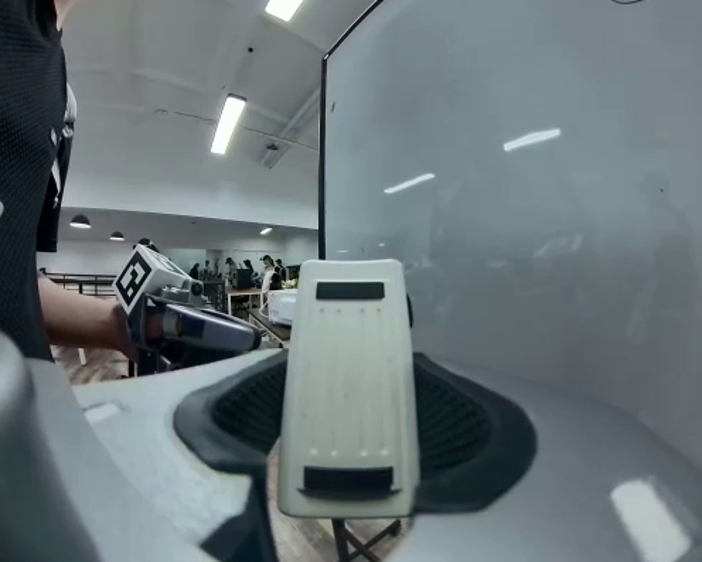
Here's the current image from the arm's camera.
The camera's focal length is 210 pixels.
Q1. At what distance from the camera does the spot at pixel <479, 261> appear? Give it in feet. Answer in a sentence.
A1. Measured from the camera, the spot at pixel <479, 261> is 0.6 feet away.

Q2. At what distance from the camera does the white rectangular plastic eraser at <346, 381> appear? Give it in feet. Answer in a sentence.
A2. Measured from the camera, the white rectangular plastic eraser at <346, 381> is 0.3 feet away.

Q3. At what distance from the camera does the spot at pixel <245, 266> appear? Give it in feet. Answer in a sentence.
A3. Measured from the camera, the spot at pixel <245, 266> is 15.9 feet away.

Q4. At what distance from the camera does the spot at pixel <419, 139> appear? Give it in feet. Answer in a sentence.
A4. Measured from the camera, the spot at pixel <419, 139> is 0.7 feet away.

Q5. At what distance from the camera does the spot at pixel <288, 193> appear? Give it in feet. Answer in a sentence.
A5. Measured from the camera, the spot at pixel <288, 193> is 13.7 feet away.

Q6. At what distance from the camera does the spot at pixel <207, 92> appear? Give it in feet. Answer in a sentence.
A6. Measured from the camera, the spot at pixel <207, 92> is 6.3 feet away.

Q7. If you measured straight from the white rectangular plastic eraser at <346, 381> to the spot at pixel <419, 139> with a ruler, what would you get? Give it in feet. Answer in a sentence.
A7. In the real scene, the white rectangular plastic eraser at <346, 381> and the spot at pixel <419, 139> are separated by 0.9 feet, point to point.

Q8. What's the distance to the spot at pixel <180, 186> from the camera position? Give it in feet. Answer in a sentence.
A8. Seen from the camera, the spot at pixel <180, 186> lies at a depth of 10.0 feet.

